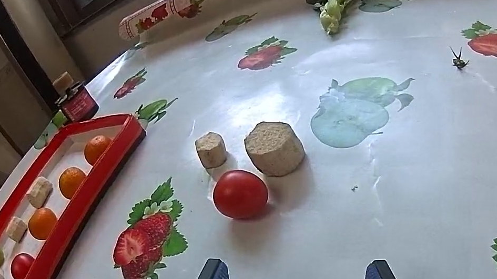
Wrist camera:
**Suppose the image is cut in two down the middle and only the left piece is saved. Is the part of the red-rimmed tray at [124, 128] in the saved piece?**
yes

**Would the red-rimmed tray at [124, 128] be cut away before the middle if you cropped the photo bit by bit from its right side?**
no

